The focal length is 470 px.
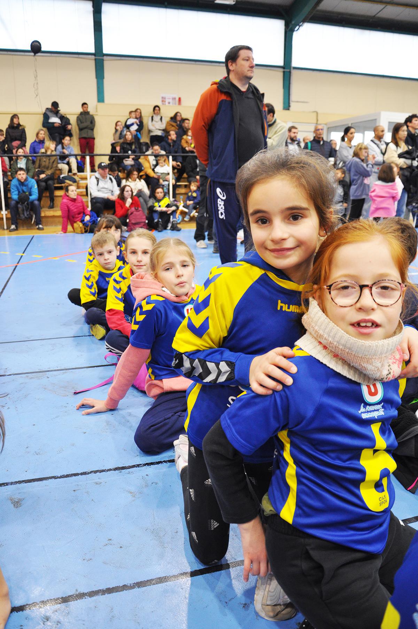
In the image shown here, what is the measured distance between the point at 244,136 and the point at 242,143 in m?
0.04

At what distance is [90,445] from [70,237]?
21.9 feet

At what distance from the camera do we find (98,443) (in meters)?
1.87

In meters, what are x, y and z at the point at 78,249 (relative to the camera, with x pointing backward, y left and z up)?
(-6.66, 1.83, 0.91)

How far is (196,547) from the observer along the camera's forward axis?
126 centimetres

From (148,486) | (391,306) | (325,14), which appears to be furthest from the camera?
(325,14)

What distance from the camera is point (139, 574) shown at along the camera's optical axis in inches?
48.6

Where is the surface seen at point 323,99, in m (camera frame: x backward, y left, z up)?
(-14.64, -3.53, 6.65)

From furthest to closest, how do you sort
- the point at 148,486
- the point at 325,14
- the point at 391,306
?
the point at 325,14 > the point at 148,486 > the point at 391,306

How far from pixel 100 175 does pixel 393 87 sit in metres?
11.0

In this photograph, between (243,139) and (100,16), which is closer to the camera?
(243,139)

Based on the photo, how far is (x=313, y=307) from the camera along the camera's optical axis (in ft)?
3.01

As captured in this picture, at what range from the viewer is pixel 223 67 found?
1343cm

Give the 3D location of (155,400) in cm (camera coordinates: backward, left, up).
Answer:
(-196, 22, -36)

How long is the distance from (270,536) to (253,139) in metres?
2.92

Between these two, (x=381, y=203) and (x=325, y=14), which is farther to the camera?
(x=325, y=14)

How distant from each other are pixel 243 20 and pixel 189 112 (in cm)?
303

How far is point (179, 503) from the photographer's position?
60.0 inches

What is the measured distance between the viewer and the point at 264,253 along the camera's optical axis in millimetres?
1037

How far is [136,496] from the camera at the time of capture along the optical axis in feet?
5.09

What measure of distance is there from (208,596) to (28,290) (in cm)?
371

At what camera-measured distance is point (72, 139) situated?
40.4ft

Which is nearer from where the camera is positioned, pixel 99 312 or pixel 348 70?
pixel 99 312
